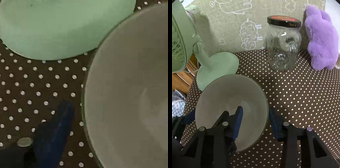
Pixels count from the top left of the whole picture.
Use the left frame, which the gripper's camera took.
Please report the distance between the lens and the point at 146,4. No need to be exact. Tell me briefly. Around 20 centimeters.
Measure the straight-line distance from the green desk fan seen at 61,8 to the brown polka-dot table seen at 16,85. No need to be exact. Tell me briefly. It's about 9 centimeters.
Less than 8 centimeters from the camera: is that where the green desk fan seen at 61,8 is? No
